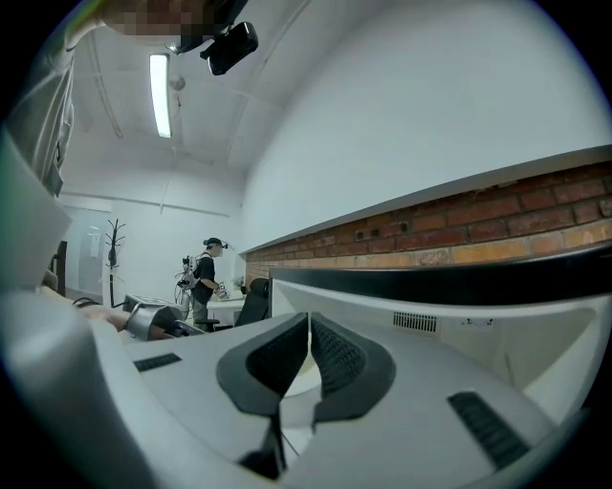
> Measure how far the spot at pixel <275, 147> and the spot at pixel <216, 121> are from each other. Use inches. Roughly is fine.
About 51 in.
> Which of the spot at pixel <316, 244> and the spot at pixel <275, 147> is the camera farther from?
The spot at pixel <275, 147>.
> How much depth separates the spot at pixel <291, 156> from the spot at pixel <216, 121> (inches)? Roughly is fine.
About 22 in.
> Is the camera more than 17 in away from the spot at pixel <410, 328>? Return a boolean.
False
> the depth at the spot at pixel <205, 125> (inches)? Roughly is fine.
About 62 in.
